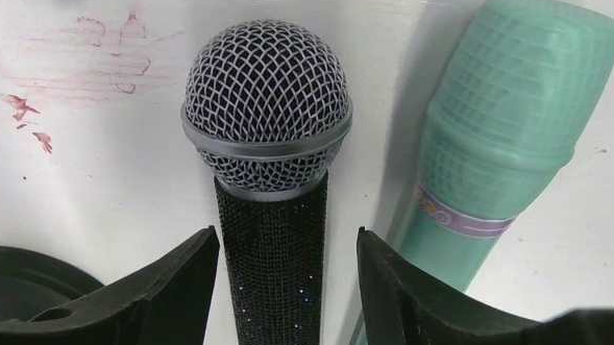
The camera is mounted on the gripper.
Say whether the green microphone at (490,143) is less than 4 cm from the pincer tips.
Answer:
No.
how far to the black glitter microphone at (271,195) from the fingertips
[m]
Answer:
0.034
